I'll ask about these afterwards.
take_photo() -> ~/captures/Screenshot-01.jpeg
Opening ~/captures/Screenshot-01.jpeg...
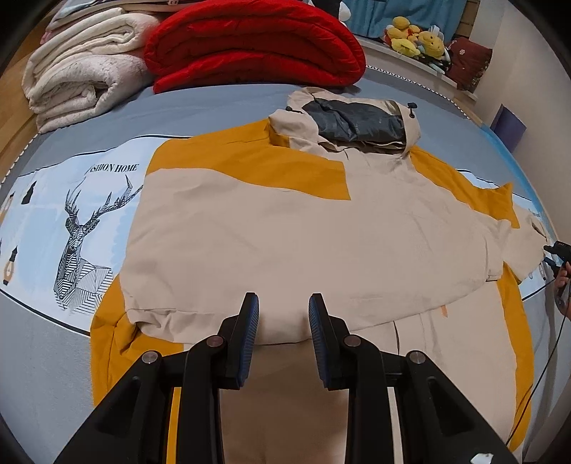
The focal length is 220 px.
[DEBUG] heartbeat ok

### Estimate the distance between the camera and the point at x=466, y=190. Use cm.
32.5

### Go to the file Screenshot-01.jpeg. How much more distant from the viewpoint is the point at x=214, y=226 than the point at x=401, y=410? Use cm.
15.5

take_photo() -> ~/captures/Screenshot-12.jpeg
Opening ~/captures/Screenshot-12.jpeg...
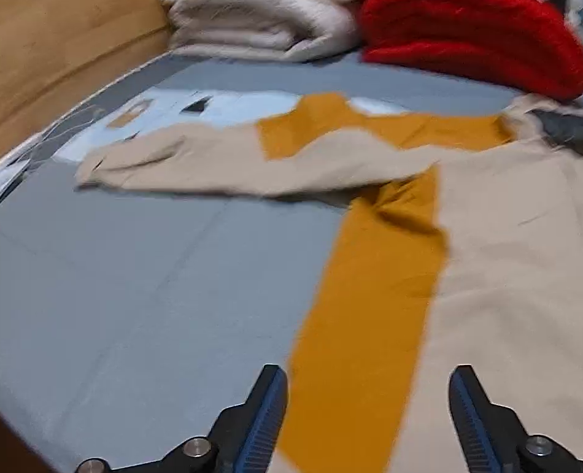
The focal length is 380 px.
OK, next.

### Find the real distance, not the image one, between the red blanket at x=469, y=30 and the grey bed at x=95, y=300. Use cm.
88.5

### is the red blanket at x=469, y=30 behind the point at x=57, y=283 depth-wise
yes

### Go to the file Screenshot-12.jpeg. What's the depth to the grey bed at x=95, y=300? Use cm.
37.7

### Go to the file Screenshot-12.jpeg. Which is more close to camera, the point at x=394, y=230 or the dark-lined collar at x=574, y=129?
point at x=394, y=230

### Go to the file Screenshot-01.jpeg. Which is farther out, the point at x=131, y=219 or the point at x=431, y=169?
point at x=431, y=169

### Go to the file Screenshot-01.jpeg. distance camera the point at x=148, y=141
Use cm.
30.1

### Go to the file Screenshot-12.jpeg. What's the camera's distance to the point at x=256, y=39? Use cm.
91.5

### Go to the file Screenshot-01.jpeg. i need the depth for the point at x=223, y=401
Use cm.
13.8

